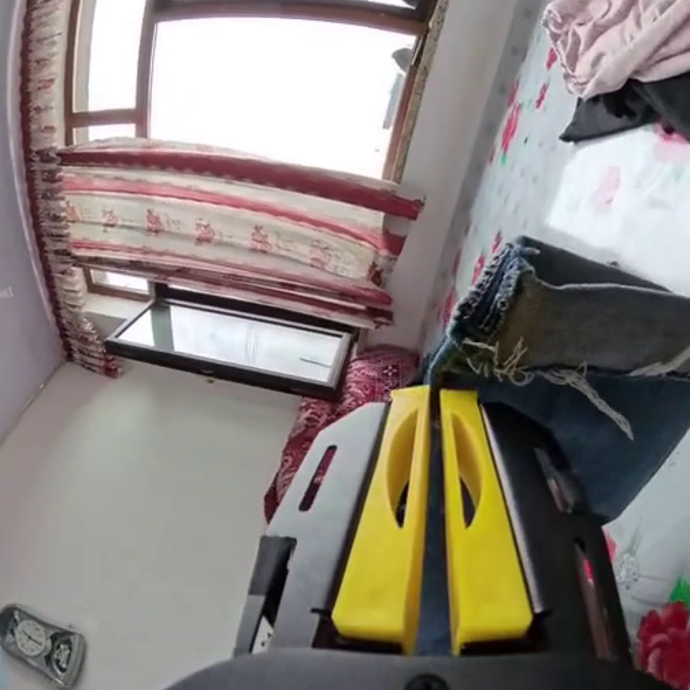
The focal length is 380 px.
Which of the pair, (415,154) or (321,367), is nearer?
(415,154)

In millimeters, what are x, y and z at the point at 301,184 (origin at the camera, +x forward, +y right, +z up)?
(1617, -201, 696)

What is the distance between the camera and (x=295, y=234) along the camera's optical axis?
72.82 inches

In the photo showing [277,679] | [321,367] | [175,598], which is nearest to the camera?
[277,679]

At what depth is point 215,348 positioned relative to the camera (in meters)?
2.185

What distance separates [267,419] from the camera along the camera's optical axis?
2282 mm

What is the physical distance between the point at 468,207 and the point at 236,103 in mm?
1315

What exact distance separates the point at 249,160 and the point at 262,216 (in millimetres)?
284

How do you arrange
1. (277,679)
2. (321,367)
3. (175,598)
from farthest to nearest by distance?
1. (321,367)
2. (175,598)
3. (277,679)

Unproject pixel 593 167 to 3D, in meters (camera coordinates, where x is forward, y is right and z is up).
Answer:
(0.480, 0.365, 0.288)

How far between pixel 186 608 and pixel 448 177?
222.7 centimetres

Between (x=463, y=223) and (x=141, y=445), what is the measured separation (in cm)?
209.3

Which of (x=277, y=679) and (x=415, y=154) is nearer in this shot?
(x=277, y=679)

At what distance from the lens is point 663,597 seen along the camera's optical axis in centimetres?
17.6

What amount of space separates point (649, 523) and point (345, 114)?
200.0cm

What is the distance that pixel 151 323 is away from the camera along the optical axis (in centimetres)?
225.0

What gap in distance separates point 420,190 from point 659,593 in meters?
1.680

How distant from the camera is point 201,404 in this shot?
2352mm

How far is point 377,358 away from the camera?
2088 mm

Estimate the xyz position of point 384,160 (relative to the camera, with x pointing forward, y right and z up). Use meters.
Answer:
(1.782, 0.164, 0.904)

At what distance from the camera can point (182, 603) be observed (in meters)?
1.432

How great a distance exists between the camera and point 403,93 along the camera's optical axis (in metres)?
1.597

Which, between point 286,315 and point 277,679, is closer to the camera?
point 277,679
